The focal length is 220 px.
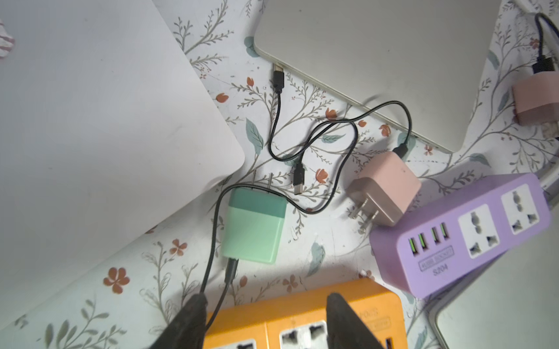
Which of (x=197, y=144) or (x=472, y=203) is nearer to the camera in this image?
(x=197, y=144)

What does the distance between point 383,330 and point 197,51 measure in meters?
0.24

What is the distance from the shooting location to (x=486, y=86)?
0.23m

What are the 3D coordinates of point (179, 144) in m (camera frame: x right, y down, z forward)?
(-0.069, -0.019, 0.149)

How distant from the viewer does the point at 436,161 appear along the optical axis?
0.685 ft

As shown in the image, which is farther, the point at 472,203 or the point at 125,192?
the point at 472,203

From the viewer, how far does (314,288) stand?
173 mm

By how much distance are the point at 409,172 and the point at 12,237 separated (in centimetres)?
27.3

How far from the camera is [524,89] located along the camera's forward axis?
231 millimetres

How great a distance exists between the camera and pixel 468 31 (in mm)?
210

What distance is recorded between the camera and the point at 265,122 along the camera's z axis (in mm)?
177

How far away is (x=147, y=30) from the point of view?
152 millimetres

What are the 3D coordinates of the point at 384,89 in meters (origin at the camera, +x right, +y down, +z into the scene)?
(0.086, -0.066, 0.187)

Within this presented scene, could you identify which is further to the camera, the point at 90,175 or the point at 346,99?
the point at 346,99

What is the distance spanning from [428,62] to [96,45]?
25.6cm

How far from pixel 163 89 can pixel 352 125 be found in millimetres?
150

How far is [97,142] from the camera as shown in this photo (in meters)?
0.14

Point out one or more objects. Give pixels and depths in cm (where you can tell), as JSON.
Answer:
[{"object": "thin black cable", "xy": [232, 272]}, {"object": "silver closed laptop", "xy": [381, 38], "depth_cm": 19.1}, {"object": "mint-green square charger brick", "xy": [253, 234], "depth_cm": 15.2}, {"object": "pink square charger brick", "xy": [383, 190], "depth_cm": 17.4}, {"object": "white closed laptop", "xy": [74, 105], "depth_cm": 13.8}, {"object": "purple plastic power strip", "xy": [459, 234], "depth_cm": 17.9}]
